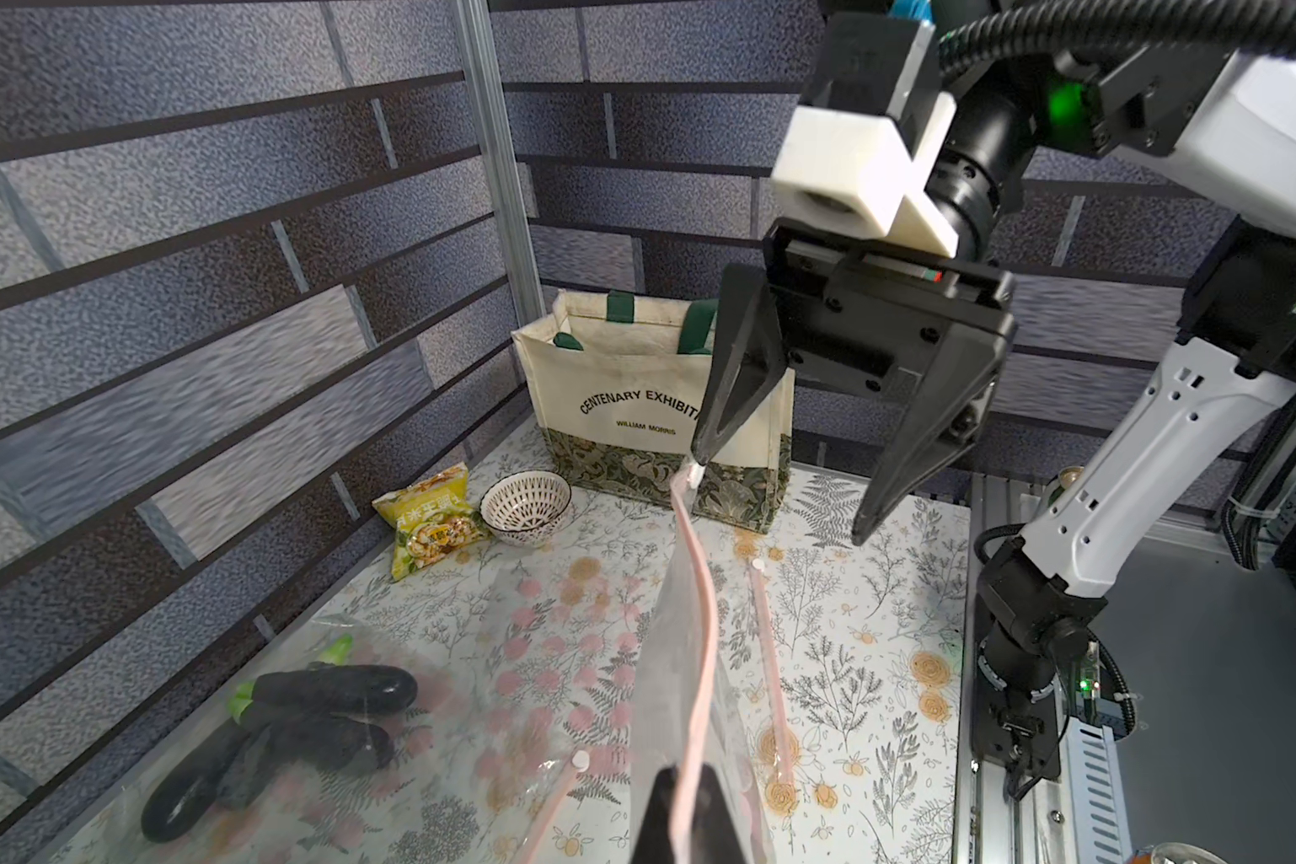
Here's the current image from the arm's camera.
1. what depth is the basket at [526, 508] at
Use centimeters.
75.6cm.
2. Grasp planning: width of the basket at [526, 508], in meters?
0.114m.
